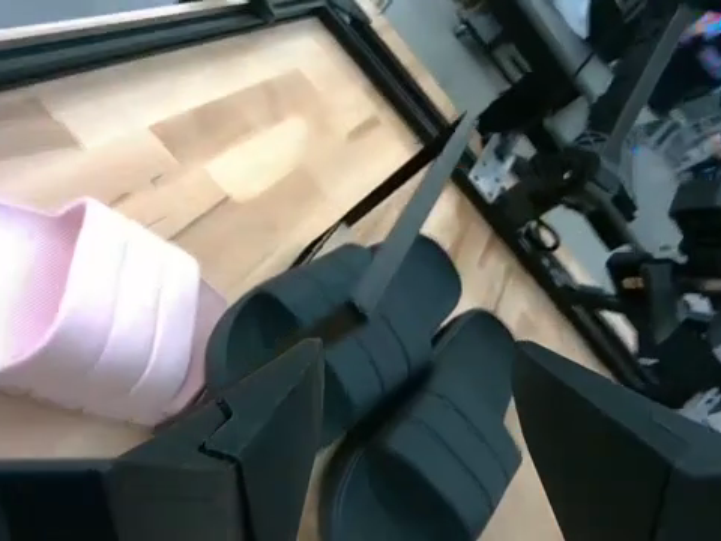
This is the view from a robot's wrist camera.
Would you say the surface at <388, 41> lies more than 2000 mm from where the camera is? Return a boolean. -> false
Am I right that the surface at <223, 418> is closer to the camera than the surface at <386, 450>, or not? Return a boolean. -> true
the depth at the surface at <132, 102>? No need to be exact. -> 371 mm
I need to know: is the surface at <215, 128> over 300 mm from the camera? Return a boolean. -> true
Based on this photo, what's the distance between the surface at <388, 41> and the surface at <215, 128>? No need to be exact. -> 380 mm
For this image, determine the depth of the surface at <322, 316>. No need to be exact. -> 266 mm
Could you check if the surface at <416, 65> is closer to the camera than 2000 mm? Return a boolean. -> true
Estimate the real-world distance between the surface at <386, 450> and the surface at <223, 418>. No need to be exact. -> 215 mm
